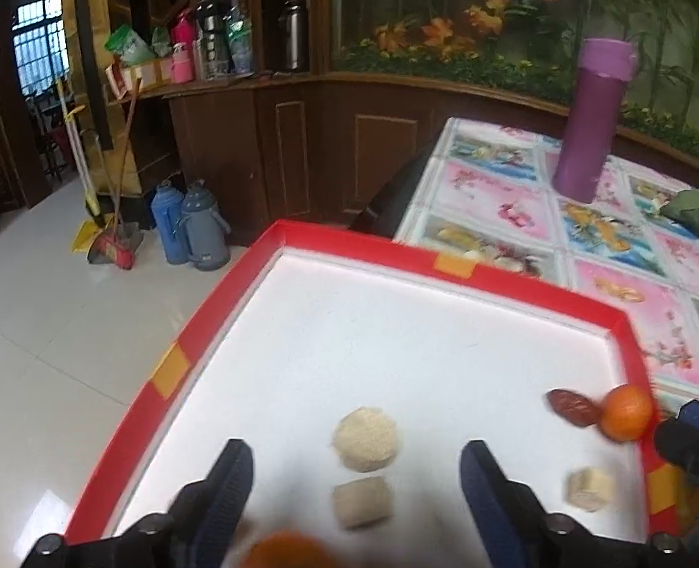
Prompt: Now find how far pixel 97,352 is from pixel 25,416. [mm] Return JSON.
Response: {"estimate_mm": 391}

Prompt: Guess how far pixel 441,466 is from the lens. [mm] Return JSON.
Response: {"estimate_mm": 164}

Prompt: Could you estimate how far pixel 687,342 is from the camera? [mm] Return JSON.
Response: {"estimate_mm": 244}

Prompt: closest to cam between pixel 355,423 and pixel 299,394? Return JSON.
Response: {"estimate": "pixel 355,423"}

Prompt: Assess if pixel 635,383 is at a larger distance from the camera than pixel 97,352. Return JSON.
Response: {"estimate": false}

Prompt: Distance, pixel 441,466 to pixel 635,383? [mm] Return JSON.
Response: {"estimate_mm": 143}

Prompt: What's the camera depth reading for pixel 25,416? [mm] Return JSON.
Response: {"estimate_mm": 983}

